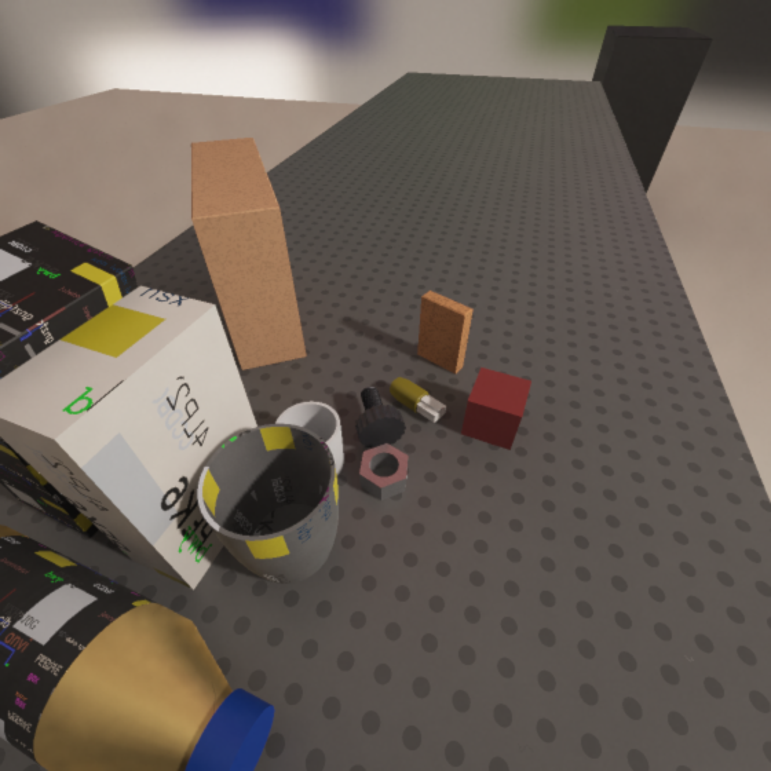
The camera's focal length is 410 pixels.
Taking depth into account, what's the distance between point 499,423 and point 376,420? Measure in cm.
7.2
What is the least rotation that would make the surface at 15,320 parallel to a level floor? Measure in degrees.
14
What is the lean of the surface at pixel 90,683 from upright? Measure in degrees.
84
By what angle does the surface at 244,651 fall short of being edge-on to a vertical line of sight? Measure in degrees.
90
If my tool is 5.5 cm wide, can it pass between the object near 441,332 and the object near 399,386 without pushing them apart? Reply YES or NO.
NO
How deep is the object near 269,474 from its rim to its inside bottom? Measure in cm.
5.9
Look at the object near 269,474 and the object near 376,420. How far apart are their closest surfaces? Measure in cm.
4.0
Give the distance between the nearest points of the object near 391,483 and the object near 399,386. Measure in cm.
3.7
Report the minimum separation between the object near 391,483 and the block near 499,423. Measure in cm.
4.4
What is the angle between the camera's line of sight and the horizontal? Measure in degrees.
45
